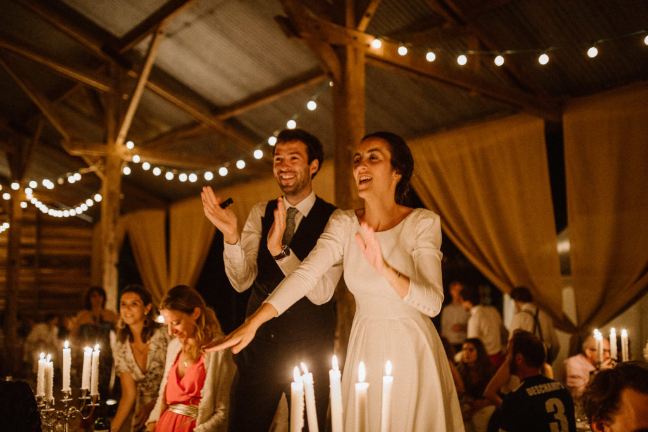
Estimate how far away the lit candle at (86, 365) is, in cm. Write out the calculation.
Endpoints: (88, 346), (85, 390)
True size ≈ 19.3 cm
Apparent size = sqrt((88 - 85)^2 + (390 - 346)^2) = 44 px
Focal length ≈ 540 px
Distance from the camera = focal length * true size / apparent size = 540 * 19.3 / 44 = 236.9 cm
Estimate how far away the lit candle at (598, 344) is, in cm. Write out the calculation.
Endpoints: (595, 328), (601, 365)
True size ≈ 22.2 cm
Apparent size = sqrt((601 - 595)^2 + (365 - 328)^2) = 37 px
Distance from the camera = focal length * true size / apparent size = 540 * 22.2 / 37 = 324.0 cm
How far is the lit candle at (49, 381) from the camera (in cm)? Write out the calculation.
Endpoints: (49, 354), (49, 402)
True size ≈ 22.3 cm
Apparent size = 402 - 354 = 48 px
Distance from the camera = focal length * true size / apparent size = 540 * 22.3 / 48 = 250.9 cm
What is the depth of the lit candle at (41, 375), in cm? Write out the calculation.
Endpoints: (42, 352), (40, 397)
True size ≈ 20.3 cm
Apparent size = sqrt((42 - 40)^2 + (397 - 352)^2) = 45 px
Distance from the camera = focal length * true size / apparent size = 540 * 20.3 / 45 = 243.6 cm
